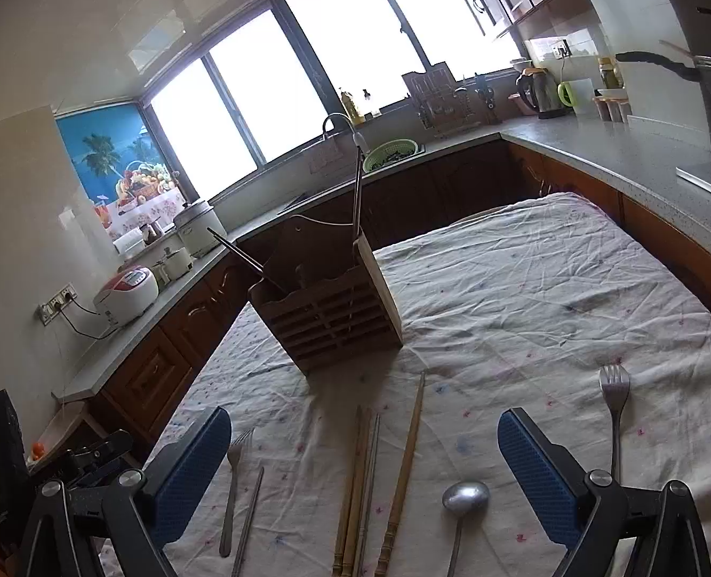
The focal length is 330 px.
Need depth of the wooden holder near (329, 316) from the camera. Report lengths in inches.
15.1 in from the camera.

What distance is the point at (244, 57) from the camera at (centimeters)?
About 184.0 cm from the camera.

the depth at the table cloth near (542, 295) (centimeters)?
Estimated at 34.7 cm.

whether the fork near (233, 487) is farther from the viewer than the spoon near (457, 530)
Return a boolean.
true

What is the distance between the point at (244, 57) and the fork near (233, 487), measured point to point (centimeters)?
Approximately 253.5 cm.

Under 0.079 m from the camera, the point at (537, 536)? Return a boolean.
false

